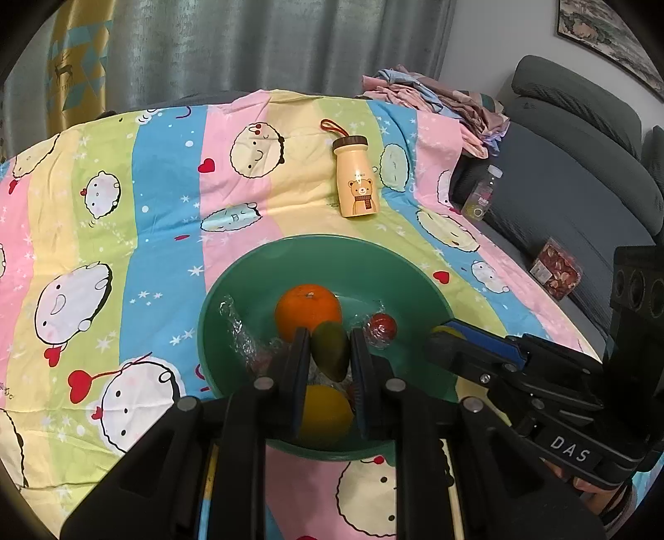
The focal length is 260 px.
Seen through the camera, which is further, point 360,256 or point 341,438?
point 360,256

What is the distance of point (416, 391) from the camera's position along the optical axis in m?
0.074

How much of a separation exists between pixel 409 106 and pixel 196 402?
673 mm

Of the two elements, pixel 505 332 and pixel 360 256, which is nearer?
pixel 360 256

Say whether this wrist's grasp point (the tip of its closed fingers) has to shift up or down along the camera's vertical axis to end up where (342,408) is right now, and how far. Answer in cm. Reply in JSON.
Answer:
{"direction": "down", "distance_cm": 6.5}

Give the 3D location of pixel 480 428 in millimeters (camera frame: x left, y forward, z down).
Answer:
(-42, 53, 45)

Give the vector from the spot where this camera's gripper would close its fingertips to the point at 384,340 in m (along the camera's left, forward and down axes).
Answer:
(-0.052, 0.116, 0.035)

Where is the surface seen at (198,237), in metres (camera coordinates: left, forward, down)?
(0.206, 0.348, -0.052)

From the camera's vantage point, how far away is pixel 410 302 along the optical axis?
25.0cm

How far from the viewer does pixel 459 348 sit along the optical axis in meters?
0.113

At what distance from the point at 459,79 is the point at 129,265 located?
4.724ft

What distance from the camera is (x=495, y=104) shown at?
662mm

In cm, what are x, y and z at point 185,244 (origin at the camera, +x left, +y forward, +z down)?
(22.1, 33.5, -4.0)

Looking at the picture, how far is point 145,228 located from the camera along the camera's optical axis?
334mm

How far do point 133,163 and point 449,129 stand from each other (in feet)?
2.139

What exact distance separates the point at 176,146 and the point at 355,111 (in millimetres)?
347

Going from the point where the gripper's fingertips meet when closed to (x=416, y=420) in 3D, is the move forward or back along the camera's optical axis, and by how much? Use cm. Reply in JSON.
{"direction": "back", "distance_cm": 6.9}

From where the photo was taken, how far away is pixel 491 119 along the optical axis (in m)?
0.490

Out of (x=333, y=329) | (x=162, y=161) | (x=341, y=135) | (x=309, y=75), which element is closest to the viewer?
(x=333, y=329)

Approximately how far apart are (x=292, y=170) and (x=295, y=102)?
0.425 feet

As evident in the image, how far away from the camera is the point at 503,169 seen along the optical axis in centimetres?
53.4

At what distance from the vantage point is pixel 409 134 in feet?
1.636

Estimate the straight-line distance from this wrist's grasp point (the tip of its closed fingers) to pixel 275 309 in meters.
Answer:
0.120

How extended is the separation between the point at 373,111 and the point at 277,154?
9.88 inches

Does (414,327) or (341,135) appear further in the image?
(341,135)

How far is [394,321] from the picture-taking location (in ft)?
0.837

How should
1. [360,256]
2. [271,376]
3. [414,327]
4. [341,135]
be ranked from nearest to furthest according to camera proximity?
1. [271,376]
2. [414,327]
3. [360,256]
4. [341,135]
